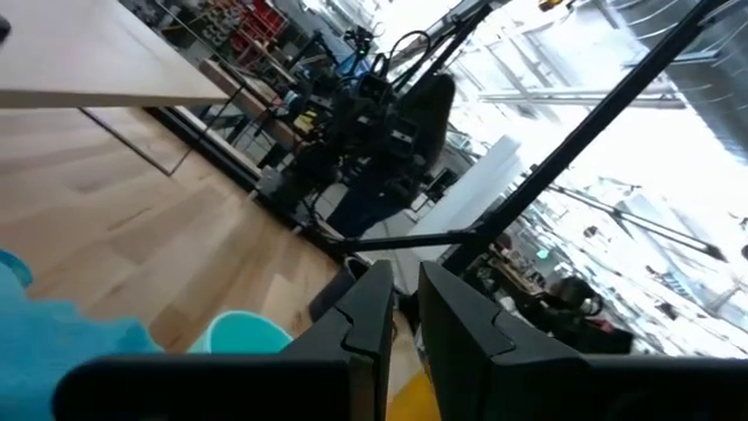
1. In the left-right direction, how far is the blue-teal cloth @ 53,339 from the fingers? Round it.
left 18 cm
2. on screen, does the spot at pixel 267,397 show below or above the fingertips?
below
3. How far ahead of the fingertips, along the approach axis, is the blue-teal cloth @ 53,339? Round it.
about 7 cm
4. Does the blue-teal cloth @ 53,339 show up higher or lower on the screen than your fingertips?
lower
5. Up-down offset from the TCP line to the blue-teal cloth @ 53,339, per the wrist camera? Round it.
down 7 cm
